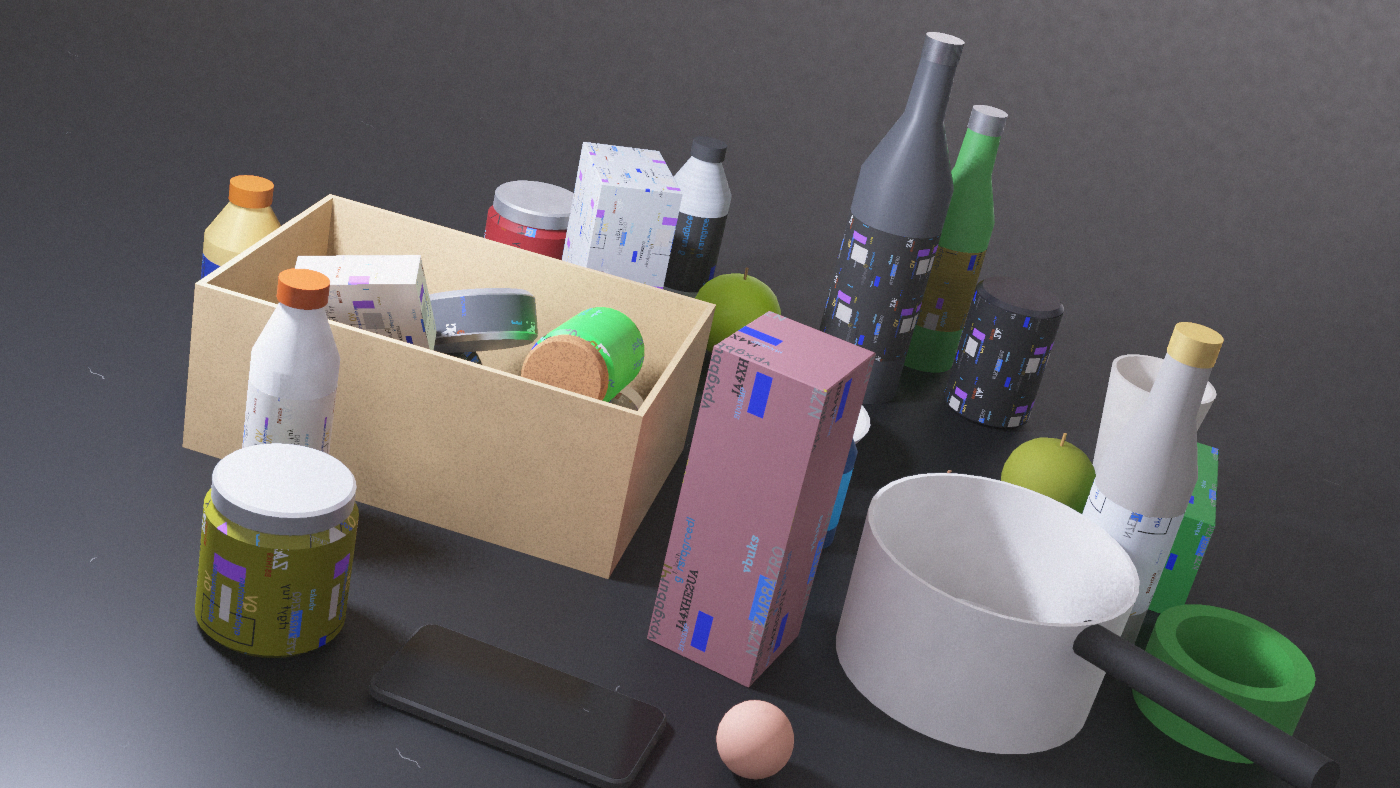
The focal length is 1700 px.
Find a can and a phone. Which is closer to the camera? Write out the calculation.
Can: at (483, 319), depth ≈ 113.8 cm
Phone: at (520, 706), depth ≈ 94.3 cm
Compare the depths: 94.3 < 113.8
Closer to the camera: phone
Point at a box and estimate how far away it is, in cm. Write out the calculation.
Pixel: (758, 494)
Opposite edges: (707, 667), (801, 324)
Span in the image = √((801 - 707)² + (667 - 324)²) = 356 px
Physical span ≈ 21.5 cm
Depth = focal length · physical span / span in the image = 1700 · 21.5 / 356 = 102.7 cm
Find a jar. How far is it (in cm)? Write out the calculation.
Pixel: (276, 550)
Opposite edges: (263, 656), (289, 444)
Span in the image = √((289 - 263)² + (656 - 444)²) = 214 px
Physical span ≈ 12.0 cm
Depth = focal length · physical span / span in the image = 1700 · 12.0 / 214 = 95.3 cm
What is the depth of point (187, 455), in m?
1.121
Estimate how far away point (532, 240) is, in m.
1.370
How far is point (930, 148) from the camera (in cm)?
132.2
